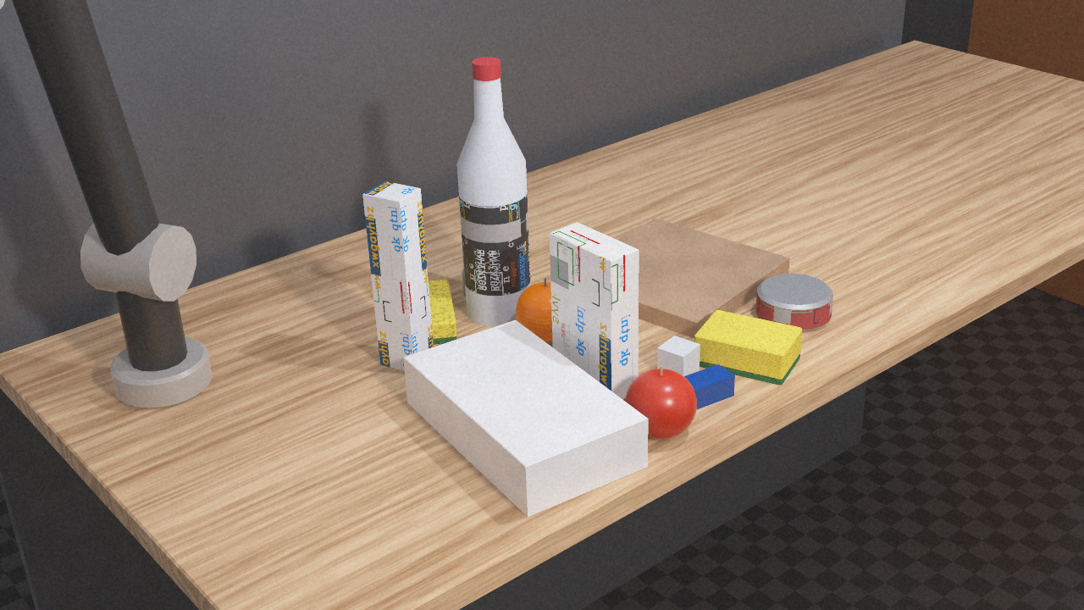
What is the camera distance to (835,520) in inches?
103.00

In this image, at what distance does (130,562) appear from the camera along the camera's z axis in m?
1.720

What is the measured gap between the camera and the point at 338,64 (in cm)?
165.9

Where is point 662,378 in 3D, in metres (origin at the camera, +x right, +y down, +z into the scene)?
(0.116, 0.071, 1.248)

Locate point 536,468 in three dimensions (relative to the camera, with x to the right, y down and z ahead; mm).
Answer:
(-5, 145, 1149)

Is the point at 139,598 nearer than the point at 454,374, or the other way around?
the point at 454,374

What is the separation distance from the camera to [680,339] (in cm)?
137.8

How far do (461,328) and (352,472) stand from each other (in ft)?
0.956

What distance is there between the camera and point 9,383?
140.7cm

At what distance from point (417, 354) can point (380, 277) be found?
97 mm

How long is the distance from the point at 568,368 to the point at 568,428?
4.23 inches

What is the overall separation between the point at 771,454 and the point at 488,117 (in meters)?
1.455

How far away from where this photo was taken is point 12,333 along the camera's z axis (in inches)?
59.13

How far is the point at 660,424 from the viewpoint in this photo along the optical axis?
1.238 m

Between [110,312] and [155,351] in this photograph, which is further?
[110,312]

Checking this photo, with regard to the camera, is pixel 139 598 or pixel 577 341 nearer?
pixel 577 341

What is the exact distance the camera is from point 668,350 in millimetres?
1358
